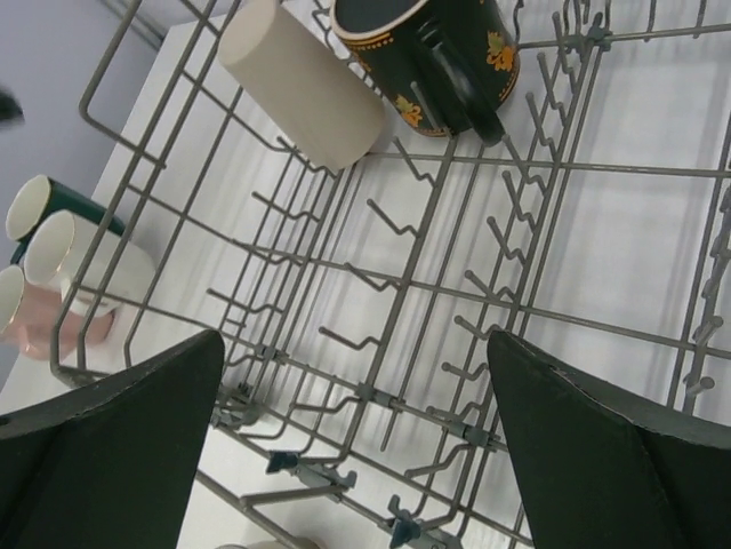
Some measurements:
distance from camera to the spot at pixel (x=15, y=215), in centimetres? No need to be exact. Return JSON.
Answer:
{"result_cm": 53}
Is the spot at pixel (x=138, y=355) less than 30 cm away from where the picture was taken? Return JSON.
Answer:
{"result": false}
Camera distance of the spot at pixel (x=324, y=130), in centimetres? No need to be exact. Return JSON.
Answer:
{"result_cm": 37}
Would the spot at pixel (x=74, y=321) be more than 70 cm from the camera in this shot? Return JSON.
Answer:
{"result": false}
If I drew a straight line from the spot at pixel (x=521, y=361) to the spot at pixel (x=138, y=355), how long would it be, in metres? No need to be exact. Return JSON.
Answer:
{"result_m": 0.50}
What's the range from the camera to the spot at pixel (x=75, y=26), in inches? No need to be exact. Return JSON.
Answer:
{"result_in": 27}
